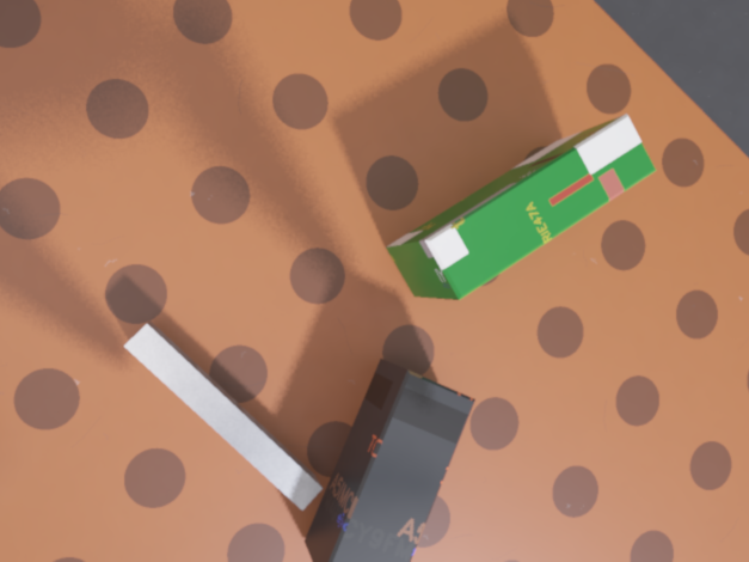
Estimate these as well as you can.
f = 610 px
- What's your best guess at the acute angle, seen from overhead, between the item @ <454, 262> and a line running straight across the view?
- 31 deg
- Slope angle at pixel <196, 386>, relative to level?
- 0 deg
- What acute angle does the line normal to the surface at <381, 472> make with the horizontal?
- 90 deg
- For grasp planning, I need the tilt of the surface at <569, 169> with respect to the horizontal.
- 0 deg
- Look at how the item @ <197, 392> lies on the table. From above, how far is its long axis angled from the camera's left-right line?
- 44 deg
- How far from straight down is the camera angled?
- 16 deg
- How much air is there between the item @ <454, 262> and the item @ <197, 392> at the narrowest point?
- 6.0 centimetres
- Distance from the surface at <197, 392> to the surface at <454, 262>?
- 7.6 centimetres
